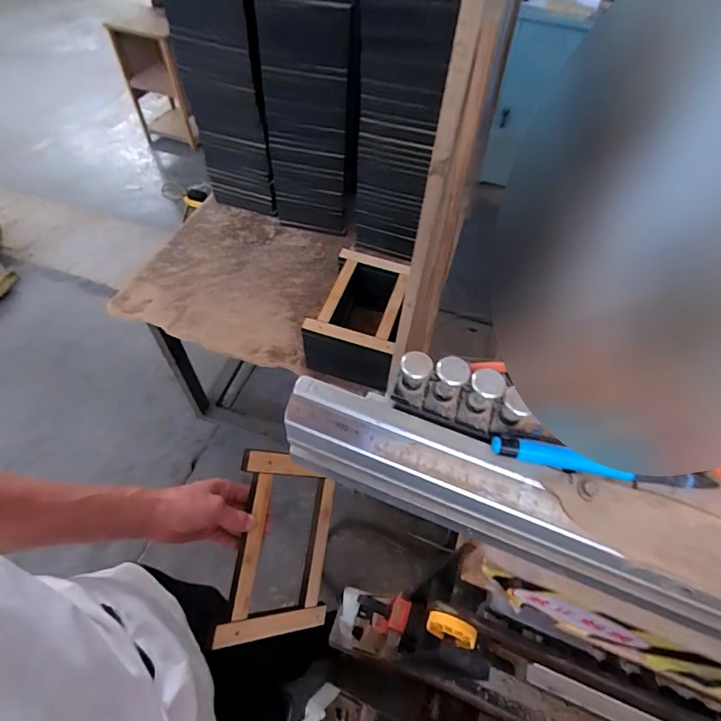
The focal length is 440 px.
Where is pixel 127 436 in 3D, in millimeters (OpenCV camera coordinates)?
(-1066, 349, 1983)

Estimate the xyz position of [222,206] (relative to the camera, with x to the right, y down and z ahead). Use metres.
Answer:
(-0.438, -0.487, 1.386)

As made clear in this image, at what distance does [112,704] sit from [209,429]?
56.19 inches

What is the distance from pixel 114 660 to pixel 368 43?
1.03 meters

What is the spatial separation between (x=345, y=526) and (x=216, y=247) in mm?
982

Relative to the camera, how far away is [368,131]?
1004 millimetres

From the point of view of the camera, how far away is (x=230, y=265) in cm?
120.1

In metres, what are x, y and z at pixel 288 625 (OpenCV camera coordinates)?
(-0.100, 0.364, 0.598)

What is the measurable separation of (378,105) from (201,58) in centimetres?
47.4

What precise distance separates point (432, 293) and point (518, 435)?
17.60 inches

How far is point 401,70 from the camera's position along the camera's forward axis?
0.87 metres

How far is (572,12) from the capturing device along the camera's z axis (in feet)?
6.52

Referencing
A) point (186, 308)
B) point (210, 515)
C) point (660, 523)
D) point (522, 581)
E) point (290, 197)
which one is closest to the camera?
point (660, 523)

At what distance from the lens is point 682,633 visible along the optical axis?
31.0cm

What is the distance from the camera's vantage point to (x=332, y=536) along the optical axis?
1.48 meters

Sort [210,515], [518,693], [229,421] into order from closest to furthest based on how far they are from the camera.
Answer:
[210,515] → [518,693] → [229,421]

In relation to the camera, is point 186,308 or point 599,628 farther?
point 186,308

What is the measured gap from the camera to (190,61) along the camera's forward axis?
1081mm

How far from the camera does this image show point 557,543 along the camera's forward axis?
264mm

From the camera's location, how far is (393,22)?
80.5 centimetres

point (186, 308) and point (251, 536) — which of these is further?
point (186, 308)

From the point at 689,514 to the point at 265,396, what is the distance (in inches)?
63.57
